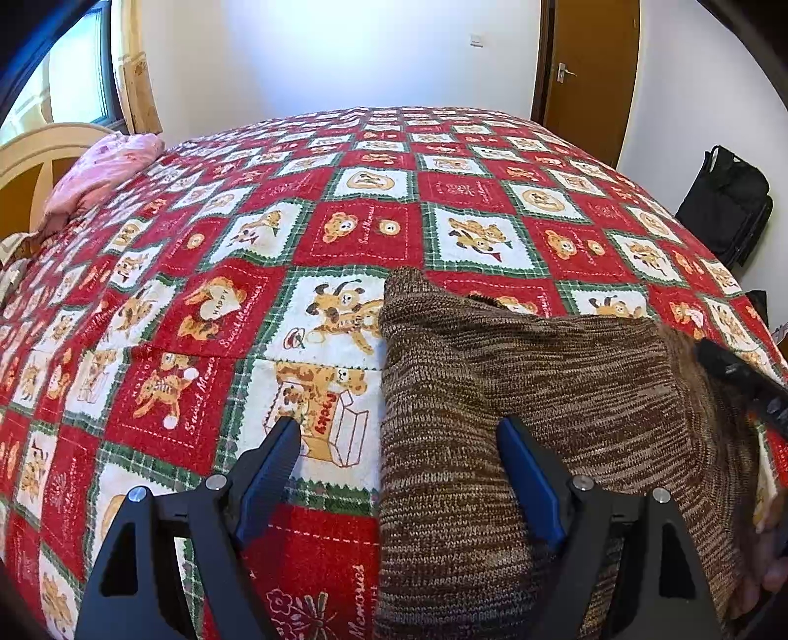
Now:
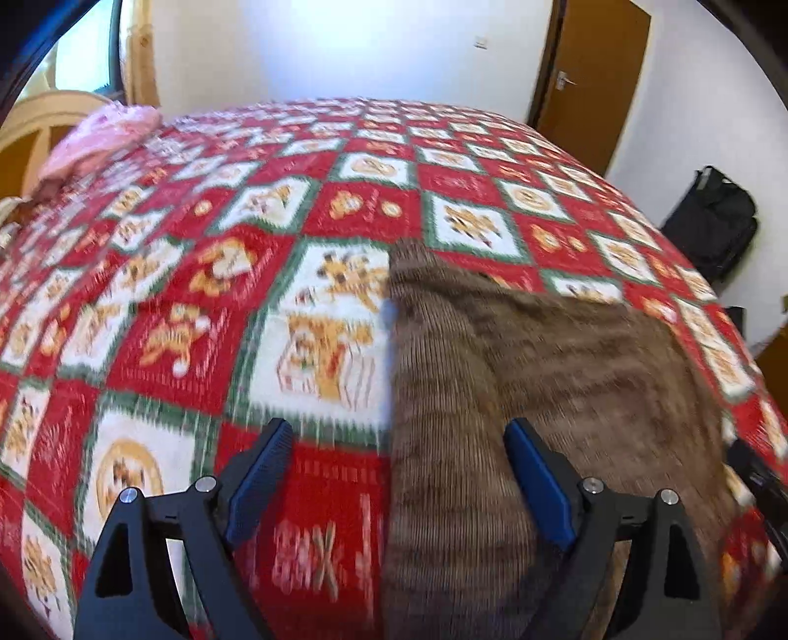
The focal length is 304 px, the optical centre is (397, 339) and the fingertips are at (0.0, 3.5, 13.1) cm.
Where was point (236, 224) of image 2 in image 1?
[224, 258]
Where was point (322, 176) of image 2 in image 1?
[316, 195]
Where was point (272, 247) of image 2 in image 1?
[261, 282]
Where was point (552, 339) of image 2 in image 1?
[571, 370]
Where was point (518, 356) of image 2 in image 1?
[529, 396]
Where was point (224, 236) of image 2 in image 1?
[213, 272]
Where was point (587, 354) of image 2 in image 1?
[611, 383]
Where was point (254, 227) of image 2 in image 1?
[243, 260]
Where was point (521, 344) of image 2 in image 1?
[532, 382]
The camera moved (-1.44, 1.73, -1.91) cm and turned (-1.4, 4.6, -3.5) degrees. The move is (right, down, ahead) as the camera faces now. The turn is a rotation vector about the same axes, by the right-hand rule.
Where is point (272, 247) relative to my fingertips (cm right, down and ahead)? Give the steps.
Same point in image 1: (261, 282)
Lens distortion: small
Corrected for the turn = (261, 282) rotated by (1.4, -4.6, 3.5) degrees = (234, 262)
Disparity in x = 234 - 272 = -38 px
Pixels from centre = 234 - 397 = -163 px
Depth = (focal length · move right - pixels from centre · move ahead) / disparity = (304 · (-1.44) - (-163) · (-1.91)) / (-38) = (-437.76 - 311.33) / (-38) = -749.09 / (-38) = 19.7 cm
Right of the camera ≈ -8.9 cm
Down from the camera ≈ -6.6 cm
From the fingertips = (right, down, depth) - fingertips = (-8.9, -6.6, 19.7) - (0.0, 3.5, 13.1) = (-8.9, -10.1, 6.6) cm
Would closing now pinch that exact spot? no
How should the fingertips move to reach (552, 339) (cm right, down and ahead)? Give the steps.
Same point in image 1: (571, 370)
Lens distortion: too large to triangulate
Depth by eye ≈ 14.3 cm
Right of the camera ≈ 8.1 cm
Down from the camera ≈ 0.0 cm
From the fingertips = (right, down, depth) - fingertips = (8.1, 0.0, 14.3) - (0.0, 3.5, 13.1) = (8.1, -3.5, 1.2) cm
Would closing now pinch that exact spot? no
